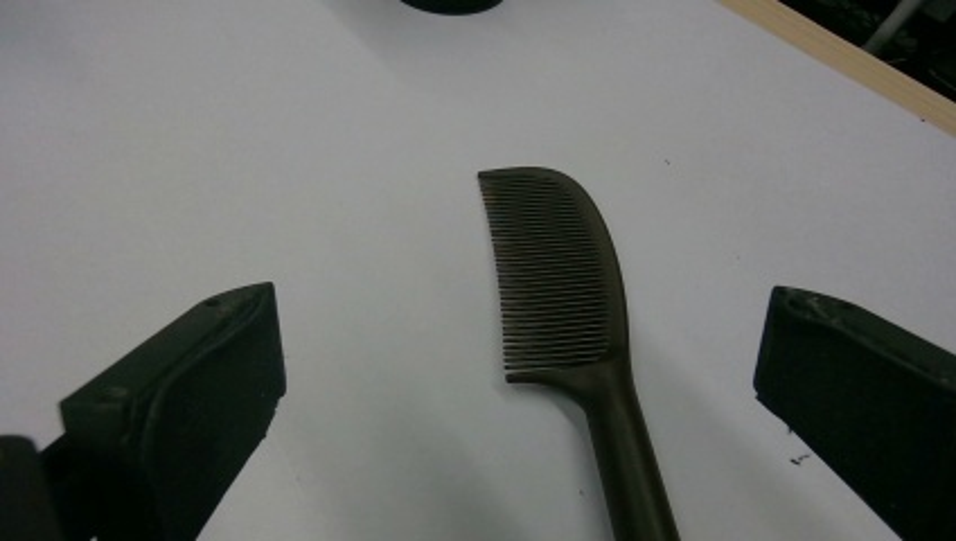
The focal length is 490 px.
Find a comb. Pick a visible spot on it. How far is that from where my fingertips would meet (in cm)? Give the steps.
Where the fingertips would meet: at (515, 298), depth ≈ 11.2 cm
Comb: at (555, 260), depth ≈ 20.0 cm
Ahead = object depth - fingertip depth = 20.0 - 11.2 = 8.8 cm
Right of the fingertips ≈ 2.3 cm
Down from the fingertips ≈ -1.0 cm
Straight-line distance = √(ahead² + right² + down²) = √(8.8² + 2.3² + (-1.0)²) = 9.2 cm
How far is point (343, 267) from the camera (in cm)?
19.7
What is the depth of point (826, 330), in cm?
7.5
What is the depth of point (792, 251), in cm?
22.3
